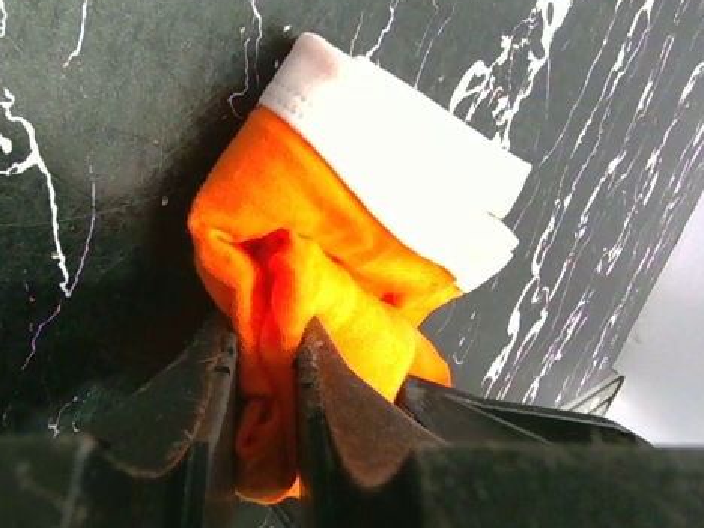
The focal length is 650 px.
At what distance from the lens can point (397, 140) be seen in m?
0.144

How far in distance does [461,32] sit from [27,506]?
18.4 centimetres

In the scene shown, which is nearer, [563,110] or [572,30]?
[572,30]

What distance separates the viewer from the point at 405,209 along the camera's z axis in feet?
0.495

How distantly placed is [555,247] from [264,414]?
0.868 feet

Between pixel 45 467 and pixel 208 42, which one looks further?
pixel 208 42

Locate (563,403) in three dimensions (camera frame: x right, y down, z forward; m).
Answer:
(0.177, 0.118, 0.578)

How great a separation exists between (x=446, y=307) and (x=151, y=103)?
17.9 cm

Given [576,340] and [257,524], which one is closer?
[257,524]

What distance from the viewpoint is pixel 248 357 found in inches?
5.04

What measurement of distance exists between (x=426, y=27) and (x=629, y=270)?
1.403 feet

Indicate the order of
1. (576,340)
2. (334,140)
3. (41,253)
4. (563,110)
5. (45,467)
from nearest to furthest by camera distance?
(45,467)
(41,253)
(334,140)
(563,110)
(576,340)

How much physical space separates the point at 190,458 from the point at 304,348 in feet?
0.173

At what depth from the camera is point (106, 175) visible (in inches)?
4.54

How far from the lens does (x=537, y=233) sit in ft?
1.068

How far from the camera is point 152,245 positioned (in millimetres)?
132

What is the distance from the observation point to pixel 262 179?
132 millimetres

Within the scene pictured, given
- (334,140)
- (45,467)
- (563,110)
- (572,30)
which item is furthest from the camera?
(563,110)

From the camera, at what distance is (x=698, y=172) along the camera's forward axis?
593 mm

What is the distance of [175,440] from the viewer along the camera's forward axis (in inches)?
3.00

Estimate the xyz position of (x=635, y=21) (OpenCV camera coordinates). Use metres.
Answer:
(0.125, -0.108, 0.302)

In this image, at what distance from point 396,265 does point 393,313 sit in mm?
16

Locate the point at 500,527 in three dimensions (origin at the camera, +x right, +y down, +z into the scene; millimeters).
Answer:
(7, 13, 32)
